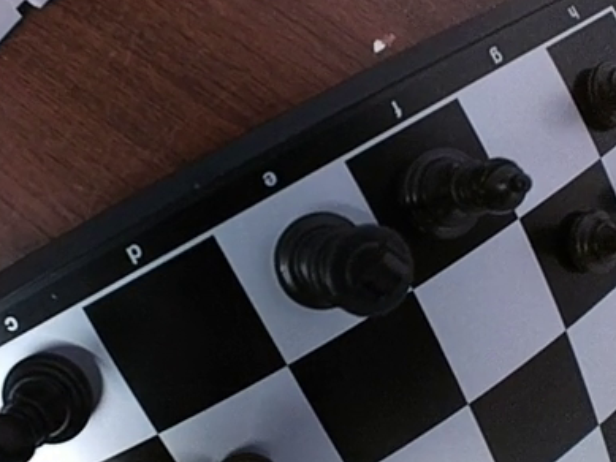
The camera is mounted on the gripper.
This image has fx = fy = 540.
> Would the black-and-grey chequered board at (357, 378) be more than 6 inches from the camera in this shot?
no
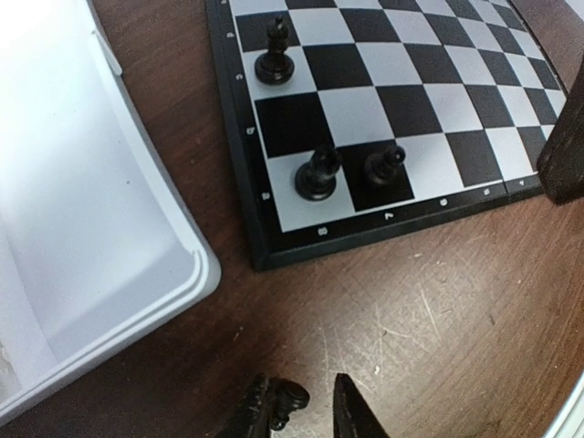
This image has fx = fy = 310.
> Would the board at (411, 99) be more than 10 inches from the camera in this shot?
no
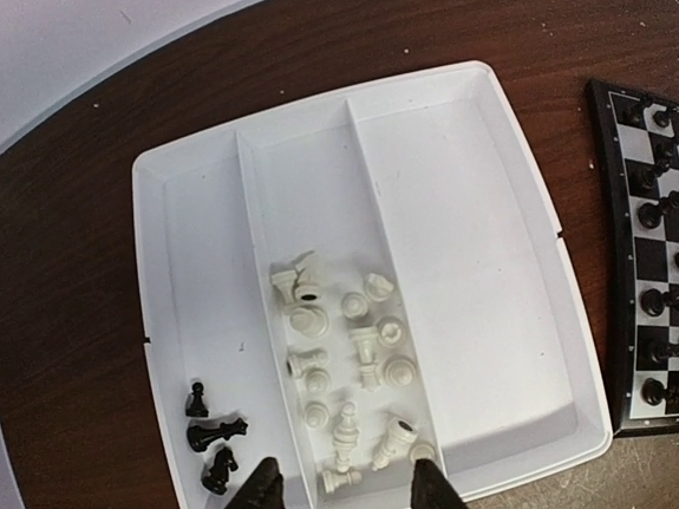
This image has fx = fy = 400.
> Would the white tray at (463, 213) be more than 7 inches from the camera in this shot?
yes
